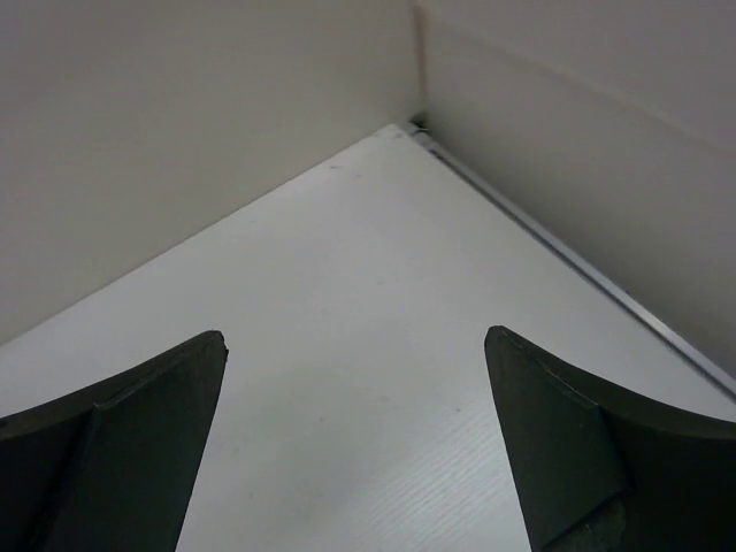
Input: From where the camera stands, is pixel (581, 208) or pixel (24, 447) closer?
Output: Going with pixel (24, 447).
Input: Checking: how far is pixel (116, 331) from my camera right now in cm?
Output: The depth is 52.9cm.
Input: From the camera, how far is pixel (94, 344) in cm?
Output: The camera is 52.4cm from pixel (94, 344).
